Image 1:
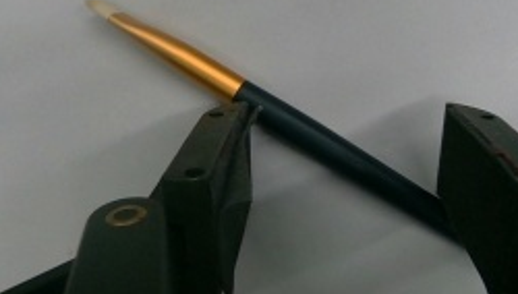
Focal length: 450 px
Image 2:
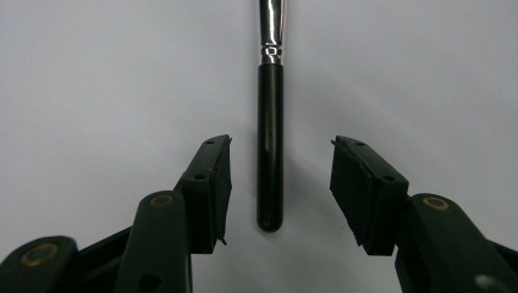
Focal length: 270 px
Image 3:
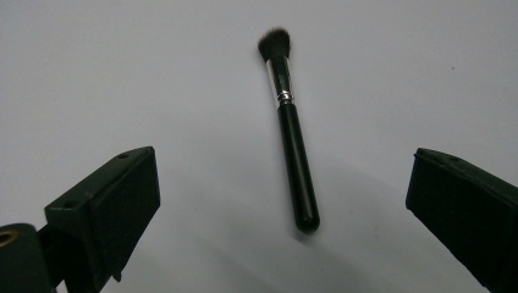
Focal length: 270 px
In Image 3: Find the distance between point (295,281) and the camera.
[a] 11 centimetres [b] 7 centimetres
a

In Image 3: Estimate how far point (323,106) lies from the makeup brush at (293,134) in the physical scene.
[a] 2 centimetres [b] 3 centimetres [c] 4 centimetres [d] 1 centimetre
c

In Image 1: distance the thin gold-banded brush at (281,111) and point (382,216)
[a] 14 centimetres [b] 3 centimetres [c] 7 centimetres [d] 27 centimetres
b

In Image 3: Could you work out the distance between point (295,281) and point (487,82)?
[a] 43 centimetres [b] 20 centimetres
b

